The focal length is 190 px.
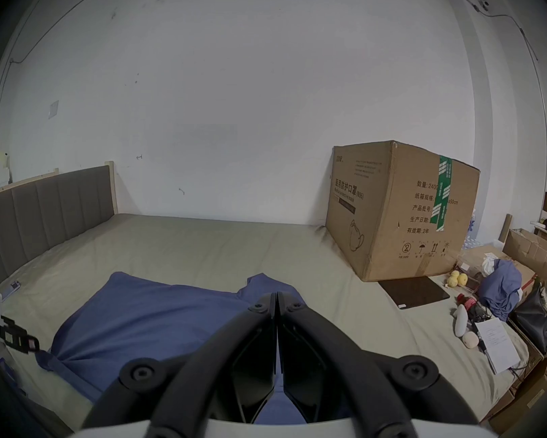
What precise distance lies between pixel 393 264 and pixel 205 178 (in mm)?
1069

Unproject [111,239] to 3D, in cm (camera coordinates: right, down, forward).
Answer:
(-81.7, 11.3, 74.6)

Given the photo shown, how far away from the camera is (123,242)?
2.434 ft

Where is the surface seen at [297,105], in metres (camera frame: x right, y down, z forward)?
(0.135, -0.648, 0.973)

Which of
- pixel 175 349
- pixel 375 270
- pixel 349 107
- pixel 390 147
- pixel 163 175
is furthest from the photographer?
pixel 163 175

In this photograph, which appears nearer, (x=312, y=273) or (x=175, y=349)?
(x=175, y=349)

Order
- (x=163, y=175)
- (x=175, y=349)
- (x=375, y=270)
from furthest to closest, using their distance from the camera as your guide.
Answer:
(x=163, y=175)
(x=375, y=270)
(x=175, y=349)

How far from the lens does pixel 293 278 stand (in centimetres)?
63.8

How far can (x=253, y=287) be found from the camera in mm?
551

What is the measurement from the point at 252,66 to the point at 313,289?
118.6 cm

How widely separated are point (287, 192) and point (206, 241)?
55.0cm

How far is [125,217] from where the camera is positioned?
1.06 metres

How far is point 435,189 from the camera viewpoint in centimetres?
51.2

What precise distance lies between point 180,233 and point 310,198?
0.77 meters

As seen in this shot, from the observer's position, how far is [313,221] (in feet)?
3.92

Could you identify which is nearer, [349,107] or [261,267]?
[261,267]

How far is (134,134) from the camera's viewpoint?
98.6 cm

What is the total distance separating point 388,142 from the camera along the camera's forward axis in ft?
1.63

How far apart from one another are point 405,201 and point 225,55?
1227 mm

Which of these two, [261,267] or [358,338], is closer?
[358,338]

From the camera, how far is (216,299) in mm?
495

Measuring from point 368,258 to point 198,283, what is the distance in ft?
1.91

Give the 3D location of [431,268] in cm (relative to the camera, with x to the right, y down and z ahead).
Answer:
(66.9, 22.1, 61.8)
